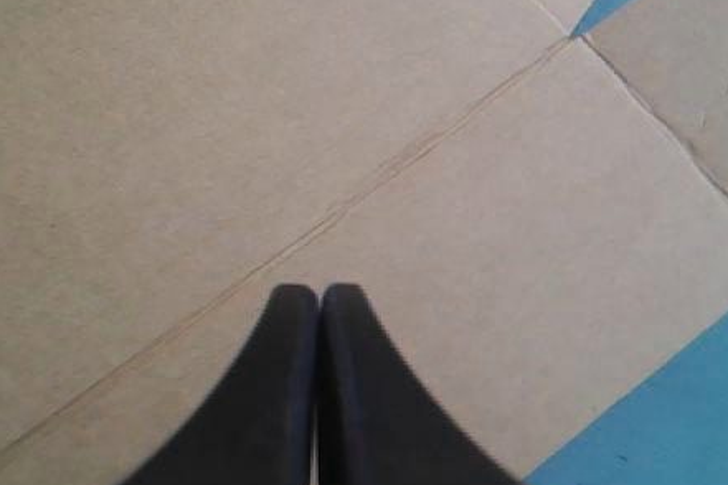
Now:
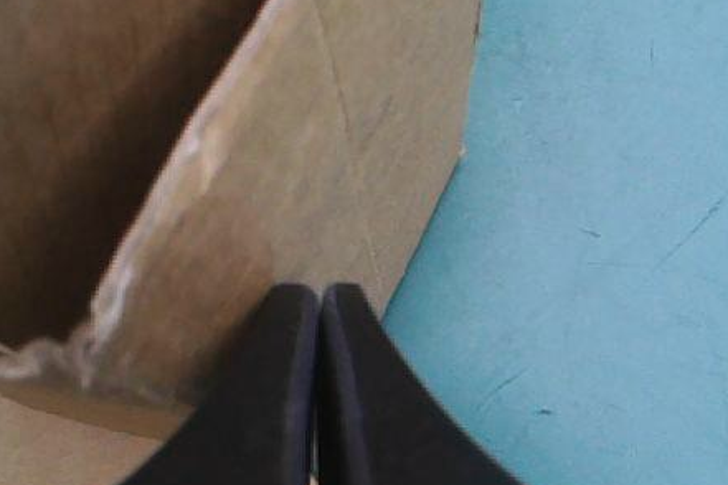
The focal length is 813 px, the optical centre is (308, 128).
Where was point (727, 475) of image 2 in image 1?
[416, 119]
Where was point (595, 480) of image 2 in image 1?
[333, 135]
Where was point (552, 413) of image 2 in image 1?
[299, 99]
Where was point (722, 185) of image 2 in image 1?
out of view
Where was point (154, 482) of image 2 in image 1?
on the gripper
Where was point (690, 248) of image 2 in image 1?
out of view
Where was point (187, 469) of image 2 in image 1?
on the gripper
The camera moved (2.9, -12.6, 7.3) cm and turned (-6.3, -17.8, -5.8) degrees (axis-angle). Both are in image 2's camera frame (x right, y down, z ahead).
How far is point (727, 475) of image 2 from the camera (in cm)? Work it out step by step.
Match in image 1: (416, 119)
Lens distortion: small
Corrected for the turn = (416, 119) rotated by (6.3, 17.8, 5.8) degrees = (700, 49)
Shift in y = 49 - 475 = -426 px
Pixels from centre = 49 - 128 = -79 px
Depth = (focal length * move down - pixels from centre * move ahead) / shift = (813 * (-12.6) - (-79) * 7.3) / (-426) = (-10243.8 - (-576.7)) / (-426) = -9667.1 / (-426) = 22.7 cm
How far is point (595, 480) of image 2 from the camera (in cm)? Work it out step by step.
Match in image 1: (333, 135)
Lens distortion: small
Corrected for the turn = (333, 135) rotated by (6.3, 17.8, 5.8) degrees = (601, 59)
Shift in y = 59 - 480 = -421 px
Pixels from centre = 59 - 128 = -69 px
Depth = (focal length * move down - pixels from centre * move ahead) / shift = (813 * (-12.6) - (-69) * 7.3) / (-421) = (-10243.8 - (-503.7)) / (-421) = -9740.1 / (-421) = 23.1 cm
